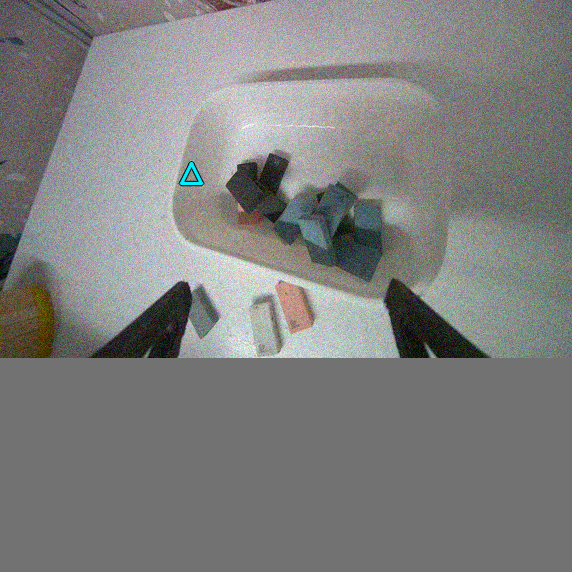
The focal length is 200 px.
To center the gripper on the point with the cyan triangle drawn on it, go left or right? Left
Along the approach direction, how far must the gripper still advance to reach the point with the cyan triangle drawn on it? 14.3 centimetres
